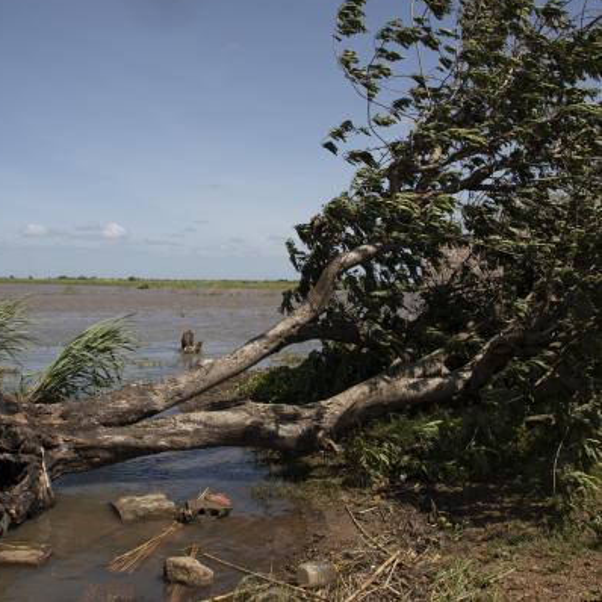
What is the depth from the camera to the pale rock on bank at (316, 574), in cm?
579.7
